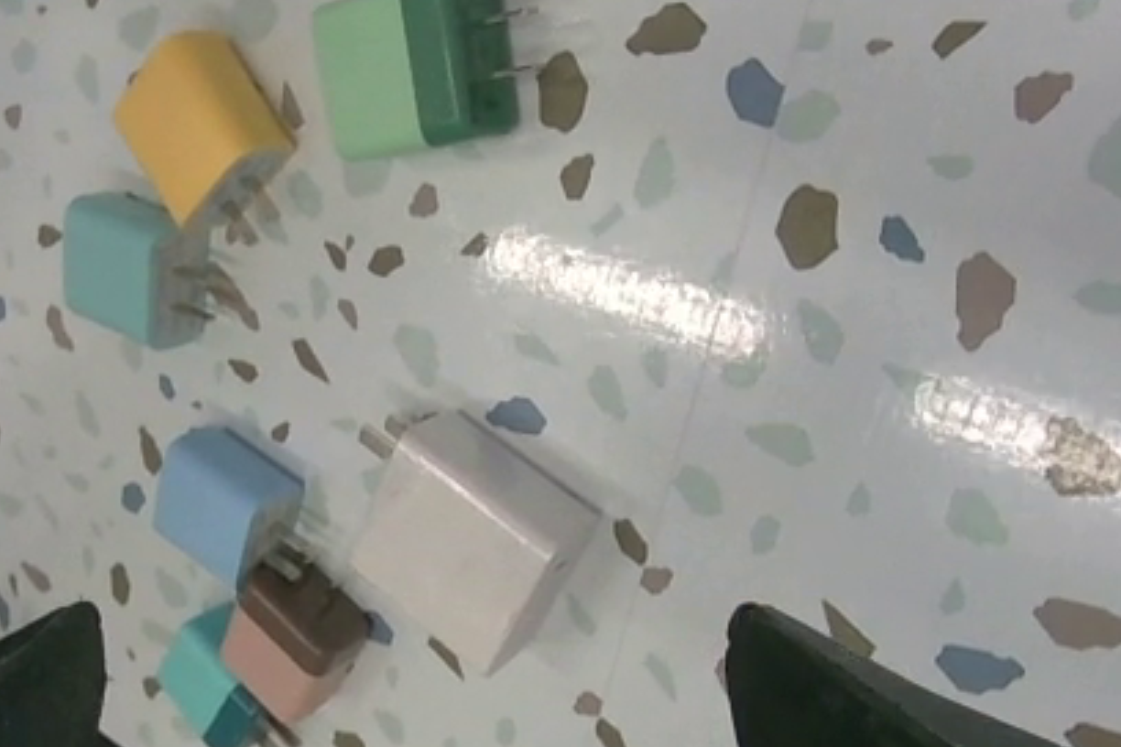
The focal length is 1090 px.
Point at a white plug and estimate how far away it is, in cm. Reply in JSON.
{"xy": [471, 539], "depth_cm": 30.0}
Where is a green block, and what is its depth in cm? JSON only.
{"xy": [410, 53], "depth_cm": 26.2}
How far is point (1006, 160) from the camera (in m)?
0.220
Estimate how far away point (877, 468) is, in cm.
25.7
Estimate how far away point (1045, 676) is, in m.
0.250
